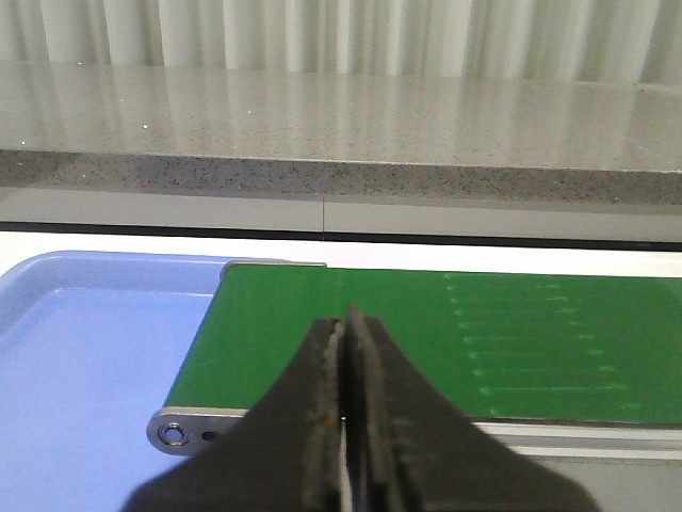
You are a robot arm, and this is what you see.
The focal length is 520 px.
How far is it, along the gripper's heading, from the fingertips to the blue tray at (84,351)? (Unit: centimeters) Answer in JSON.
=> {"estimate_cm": 24.9}
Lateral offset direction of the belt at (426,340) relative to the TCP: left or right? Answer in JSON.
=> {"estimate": "right"}
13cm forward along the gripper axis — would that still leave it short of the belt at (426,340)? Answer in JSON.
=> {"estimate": true}
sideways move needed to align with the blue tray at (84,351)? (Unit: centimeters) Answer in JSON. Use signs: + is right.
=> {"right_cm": -19.0}
